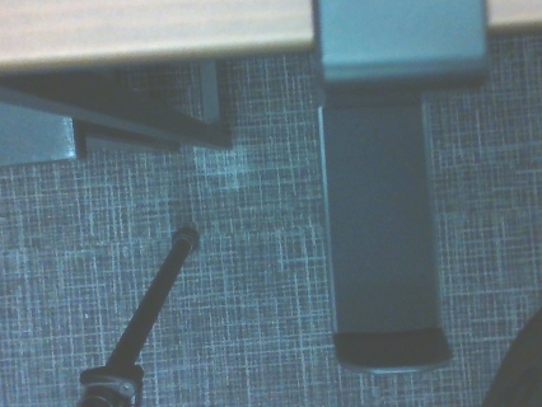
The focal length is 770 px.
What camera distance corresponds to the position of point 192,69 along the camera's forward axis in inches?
37.65

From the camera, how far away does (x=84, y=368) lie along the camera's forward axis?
98.4 centimetres

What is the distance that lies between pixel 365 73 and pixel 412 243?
117 mm

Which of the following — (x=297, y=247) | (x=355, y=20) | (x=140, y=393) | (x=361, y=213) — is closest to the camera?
(x=355, y=20)

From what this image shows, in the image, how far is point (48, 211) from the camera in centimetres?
98.6

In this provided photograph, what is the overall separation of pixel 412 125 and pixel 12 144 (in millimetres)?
312

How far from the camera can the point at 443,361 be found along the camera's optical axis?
25.8cm

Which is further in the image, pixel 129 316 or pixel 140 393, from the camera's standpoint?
pixel 129 316

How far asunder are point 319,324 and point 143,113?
533 mm

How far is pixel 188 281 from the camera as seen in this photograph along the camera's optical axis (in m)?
0.97

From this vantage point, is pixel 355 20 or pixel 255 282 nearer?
pixel 355 20

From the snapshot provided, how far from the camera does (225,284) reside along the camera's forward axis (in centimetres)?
96.5

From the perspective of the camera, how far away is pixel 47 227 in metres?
0.99

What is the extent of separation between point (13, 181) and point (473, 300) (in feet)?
1.96

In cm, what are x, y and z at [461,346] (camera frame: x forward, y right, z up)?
(96.0, 23.7, -17.8)

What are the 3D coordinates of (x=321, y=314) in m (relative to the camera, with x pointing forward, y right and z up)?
(0.955, 0.062, -0.137)

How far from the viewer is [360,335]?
0.909 ft

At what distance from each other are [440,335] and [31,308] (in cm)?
80.1

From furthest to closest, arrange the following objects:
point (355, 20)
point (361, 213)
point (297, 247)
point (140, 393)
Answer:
point (297, 247), point (140, 393), point (361, 213), point (355, 20)

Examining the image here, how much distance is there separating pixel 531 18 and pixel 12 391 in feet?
3.06

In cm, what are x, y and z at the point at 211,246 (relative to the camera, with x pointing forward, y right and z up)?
(96.8, -7.4, -5.3)

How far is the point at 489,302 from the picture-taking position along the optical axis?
96.0 centimetres

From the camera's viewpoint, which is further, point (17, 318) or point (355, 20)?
point (17, 318)
